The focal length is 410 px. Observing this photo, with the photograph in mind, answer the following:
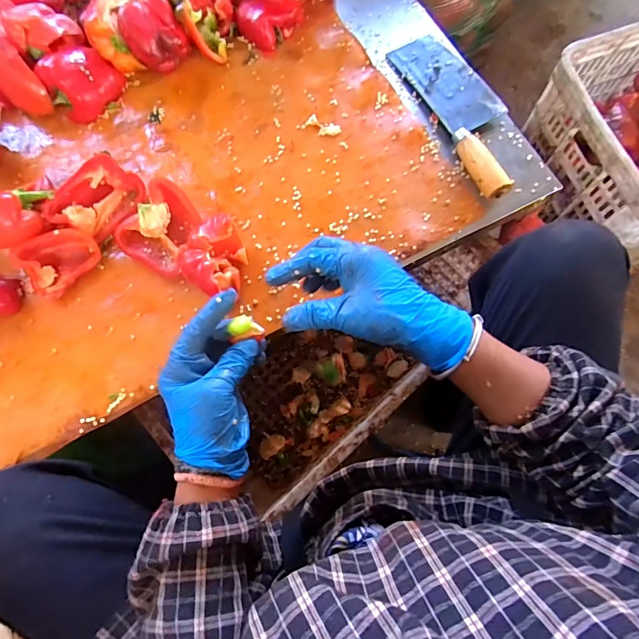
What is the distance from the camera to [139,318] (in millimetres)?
490

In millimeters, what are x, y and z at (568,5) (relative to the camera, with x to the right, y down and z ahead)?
(664, -837, 1103)

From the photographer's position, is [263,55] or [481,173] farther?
[263,55]

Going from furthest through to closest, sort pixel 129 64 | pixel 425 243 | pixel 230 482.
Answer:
pixel 129 64, pixel 425 243, pixel 230 482

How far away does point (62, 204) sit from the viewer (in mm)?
494

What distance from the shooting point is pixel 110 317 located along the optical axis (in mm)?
493

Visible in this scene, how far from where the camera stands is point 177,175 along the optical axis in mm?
540

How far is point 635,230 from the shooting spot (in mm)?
691

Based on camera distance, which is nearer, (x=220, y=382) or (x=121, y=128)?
(x=220, y=382)

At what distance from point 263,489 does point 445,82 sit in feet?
2.355

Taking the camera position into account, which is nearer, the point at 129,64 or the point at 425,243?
the point at 425,243

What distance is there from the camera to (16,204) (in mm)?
480

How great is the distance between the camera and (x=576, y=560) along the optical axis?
0.239 metres

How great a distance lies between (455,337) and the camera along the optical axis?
0.334m

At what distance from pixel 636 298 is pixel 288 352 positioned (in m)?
0.728

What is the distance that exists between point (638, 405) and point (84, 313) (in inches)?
22.18

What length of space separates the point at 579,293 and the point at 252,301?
0.342 m

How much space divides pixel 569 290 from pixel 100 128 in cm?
61.8

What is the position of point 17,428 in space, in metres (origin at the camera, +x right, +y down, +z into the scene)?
(-0.337, 0.122, 0.462)

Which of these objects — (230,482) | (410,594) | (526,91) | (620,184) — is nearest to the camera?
(410,594)

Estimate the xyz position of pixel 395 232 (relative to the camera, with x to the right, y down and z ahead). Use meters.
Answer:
(0.093, -0.106, 0.507)

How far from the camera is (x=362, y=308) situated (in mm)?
332

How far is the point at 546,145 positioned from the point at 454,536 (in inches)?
31.77
